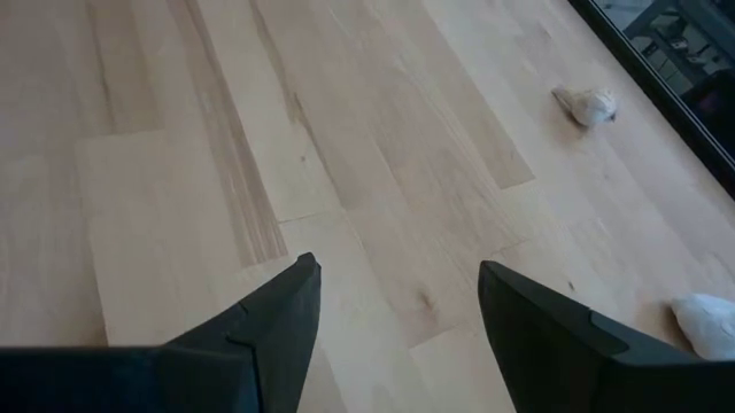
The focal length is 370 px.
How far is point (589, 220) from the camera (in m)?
0.332
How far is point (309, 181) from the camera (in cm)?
24.8
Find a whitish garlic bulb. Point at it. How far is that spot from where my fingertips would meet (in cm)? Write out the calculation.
Where the fingertips would meet: at (405, 270), depth ~ 10.9 cm
Whitish garlic bulb: at (590, 104), depth ~ 38.0 cm
Forward = object depth - fingertip depth = 38.0 - 10.9 = 27.1 cm
Right of the fingertips ~ 21.7 cm
Down from the fingertips ~ -12.4 cm
Straight-line distance = sqrt(forward**2 + right**2 + down**2) = sqrt(27.1**2 + 21.7**2 + (-12.4)**2) = 36.9 cm
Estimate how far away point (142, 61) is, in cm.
24.7
